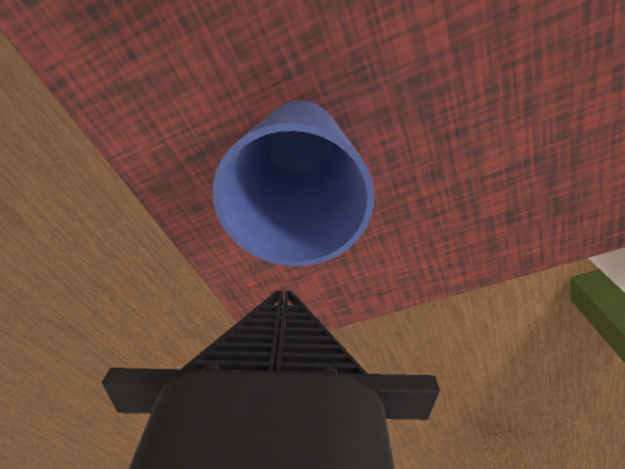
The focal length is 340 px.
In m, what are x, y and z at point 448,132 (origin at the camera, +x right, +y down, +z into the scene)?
(0.086, -0.064, 0.215)

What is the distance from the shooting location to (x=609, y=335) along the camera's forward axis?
108.7 cm

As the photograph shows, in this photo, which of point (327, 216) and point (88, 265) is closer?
point (327, 216)

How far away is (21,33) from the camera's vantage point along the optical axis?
0.611 feet

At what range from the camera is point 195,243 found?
26.5cm

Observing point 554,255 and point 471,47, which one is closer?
point 471,47

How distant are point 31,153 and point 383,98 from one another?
1151mm

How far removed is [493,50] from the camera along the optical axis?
7.46 inches

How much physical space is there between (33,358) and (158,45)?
1857 mm

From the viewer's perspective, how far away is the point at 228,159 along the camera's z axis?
0.139 meters

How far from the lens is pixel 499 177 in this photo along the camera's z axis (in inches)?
9.15

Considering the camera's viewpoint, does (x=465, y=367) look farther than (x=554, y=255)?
Yes

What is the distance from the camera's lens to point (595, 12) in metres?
0.179

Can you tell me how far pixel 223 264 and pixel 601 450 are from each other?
2.685 m

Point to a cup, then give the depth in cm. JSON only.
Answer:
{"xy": [293, 188], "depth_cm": 21.5}

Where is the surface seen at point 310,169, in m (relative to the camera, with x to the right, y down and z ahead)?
(-0.001, -0.043, 0.225)

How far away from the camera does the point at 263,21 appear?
0.598 feet

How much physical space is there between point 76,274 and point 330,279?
4.204 ft
